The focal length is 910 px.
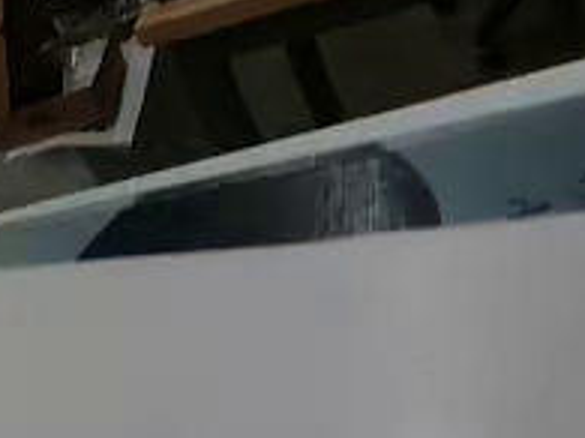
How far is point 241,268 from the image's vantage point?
501 mm

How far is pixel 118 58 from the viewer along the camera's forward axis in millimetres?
1513

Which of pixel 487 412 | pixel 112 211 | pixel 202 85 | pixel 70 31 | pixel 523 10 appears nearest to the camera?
pixel 487 412

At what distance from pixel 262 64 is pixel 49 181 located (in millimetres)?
1217

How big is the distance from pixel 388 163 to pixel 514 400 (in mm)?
186

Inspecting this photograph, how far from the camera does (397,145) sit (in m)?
0.542

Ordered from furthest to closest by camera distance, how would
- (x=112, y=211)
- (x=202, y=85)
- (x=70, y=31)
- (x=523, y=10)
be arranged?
(x=523, y=10) > (x=70, y=31) > (x=202, y=85) > (x=112, y=211)

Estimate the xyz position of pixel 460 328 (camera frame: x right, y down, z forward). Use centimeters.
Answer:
(7.5, 4.9, 41.8)

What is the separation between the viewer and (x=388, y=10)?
108.5 cm

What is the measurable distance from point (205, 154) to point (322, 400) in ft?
4.526

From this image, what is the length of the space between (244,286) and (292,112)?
194.9cm

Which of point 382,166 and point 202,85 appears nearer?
point 382,166

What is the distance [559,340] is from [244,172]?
0.788 ft

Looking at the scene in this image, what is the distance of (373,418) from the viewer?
0.397m

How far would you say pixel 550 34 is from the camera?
2228 mm

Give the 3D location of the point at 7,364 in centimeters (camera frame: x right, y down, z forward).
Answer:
(-16.0, 8.2, 50.4)

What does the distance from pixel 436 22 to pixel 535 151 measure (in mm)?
2015

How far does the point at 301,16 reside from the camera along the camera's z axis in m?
1.093

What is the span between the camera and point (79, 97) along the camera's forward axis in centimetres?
137.2

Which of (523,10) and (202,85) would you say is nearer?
(202,85)

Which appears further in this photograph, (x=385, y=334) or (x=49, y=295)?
(x=49, y=295)

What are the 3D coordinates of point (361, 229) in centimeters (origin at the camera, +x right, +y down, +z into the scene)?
(3.7, 0.6, 49.3)

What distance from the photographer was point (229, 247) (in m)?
0.519
